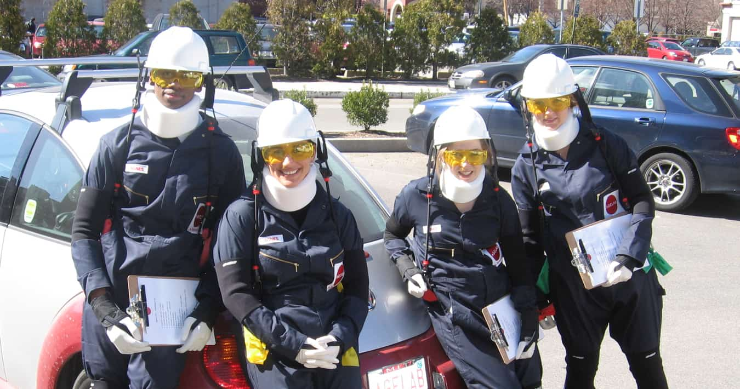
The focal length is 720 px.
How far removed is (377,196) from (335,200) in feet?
3.61

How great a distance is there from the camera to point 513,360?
3107 millimetres

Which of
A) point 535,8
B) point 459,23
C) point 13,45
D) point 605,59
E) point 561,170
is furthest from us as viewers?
point 535,8

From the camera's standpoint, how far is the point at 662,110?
8797 mm

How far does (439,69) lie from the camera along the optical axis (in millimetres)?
29766

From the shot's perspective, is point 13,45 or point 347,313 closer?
point 347,313

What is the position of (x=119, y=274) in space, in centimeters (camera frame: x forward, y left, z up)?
(276, 96, -31)

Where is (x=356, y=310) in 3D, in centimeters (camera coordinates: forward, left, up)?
(278, 5, -45)

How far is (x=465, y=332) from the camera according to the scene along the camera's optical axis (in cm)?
308

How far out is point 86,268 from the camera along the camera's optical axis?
2.70 meters

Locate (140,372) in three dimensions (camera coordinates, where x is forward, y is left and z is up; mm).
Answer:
(2701, 860, -665)

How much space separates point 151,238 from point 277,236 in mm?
491

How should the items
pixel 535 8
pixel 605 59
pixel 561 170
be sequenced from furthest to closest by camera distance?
pixel 535 8, pixel 605 59, pixel 561 170

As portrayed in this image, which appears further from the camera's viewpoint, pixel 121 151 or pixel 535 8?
pixel 535 8

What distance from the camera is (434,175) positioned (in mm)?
3232

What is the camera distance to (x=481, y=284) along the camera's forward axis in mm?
3125

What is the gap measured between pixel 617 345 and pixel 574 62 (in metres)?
5.43

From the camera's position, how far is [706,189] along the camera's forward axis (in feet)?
28.0

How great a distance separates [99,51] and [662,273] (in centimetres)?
2200

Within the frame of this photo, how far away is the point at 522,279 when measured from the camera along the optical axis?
3219 millimetres

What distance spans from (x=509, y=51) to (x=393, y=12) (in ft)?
70.3

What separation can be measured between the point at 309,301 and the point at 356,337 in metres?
0.22

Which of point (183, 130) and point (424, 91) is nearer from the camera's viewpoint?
point (183, 130)
